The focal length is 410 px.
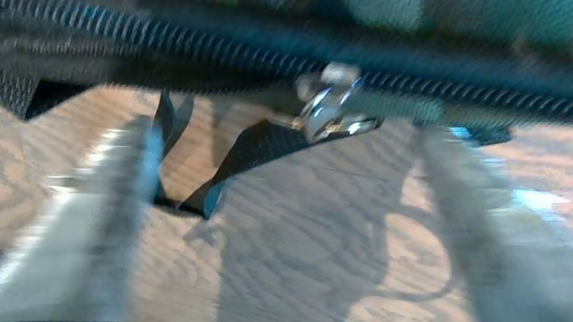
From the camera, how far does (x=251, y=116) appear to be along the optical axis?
0.26 metres

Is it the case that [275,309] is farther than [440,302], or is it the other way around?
[275,309]

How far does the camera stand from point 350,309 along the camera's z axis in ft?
1.00

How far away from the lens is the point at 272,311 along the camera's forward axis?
1.060 feet

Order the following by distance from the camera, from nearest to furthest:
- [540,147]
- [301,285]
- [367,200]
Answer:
[540,147]
[367,200]
[301,285]

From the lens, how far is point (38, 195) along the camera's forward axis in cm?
32.6

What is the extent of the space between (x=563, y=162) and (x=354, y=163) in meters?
0.11

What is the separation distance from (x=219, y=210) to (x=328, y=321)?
119 millimetres

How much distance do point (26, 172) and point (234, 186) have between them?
0.18 metres

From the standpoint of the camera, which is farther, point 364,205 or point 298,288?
point 298,288

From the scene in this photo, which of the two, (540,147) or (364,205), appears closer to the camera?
(540,147)

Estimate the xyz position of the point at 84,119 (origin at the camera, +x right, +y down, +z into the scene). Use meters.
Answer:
(-0.147, -0.030, 0.284)

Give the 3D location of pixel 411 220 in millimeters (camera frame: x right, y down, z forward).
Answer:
(78, 38, 264)

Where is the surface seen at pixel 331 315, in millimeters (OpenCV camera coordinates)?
(33, 116, 312)

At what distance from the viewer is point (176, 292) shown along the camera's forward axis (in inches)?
13.29

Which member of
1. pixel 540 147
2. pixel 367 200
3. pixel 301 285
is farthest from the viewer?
pixel 301 285

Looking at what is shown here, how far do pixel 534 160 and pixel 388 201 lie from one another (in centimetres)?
8.1

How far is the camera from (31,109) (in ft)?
0.44

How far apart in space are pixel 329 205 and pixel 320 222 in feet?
0.05

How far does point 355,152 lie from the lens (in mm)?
253

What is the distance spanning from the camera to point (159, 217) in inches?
12.10

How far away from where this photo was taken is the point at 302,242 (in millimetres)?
289

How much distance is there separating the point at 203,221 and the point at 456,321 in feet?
0.62
